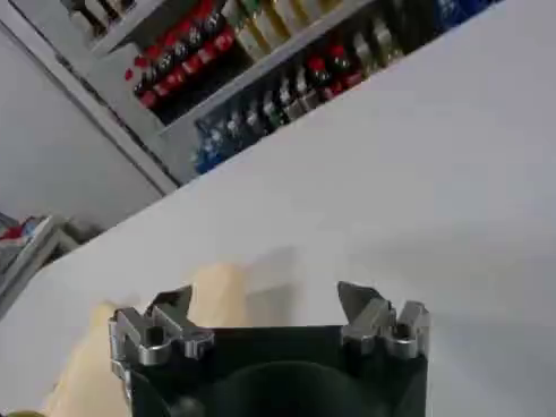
Operator: Between point column 515, row 288 and point column 74, row 59, which is further from where the shot was taken?
(A) point column 74, row 59
(B) point column 515, row 288
Robot: (A)
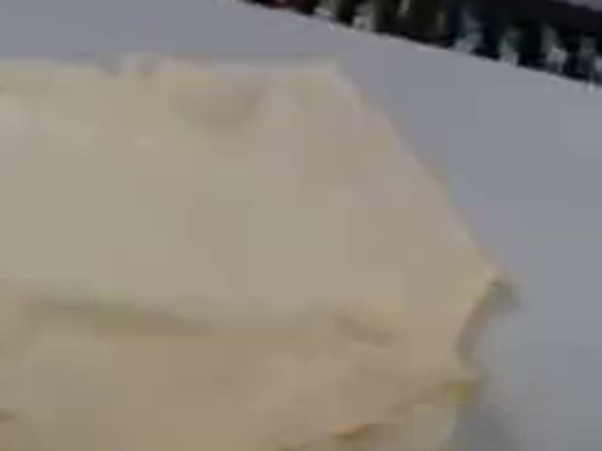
Operator: Between point column 188, row 287 and point column 358, row 208, which is further from where the shot was taken?
(A) point column 188, row 287
(B) point column 358, row 208
Robot: (B)
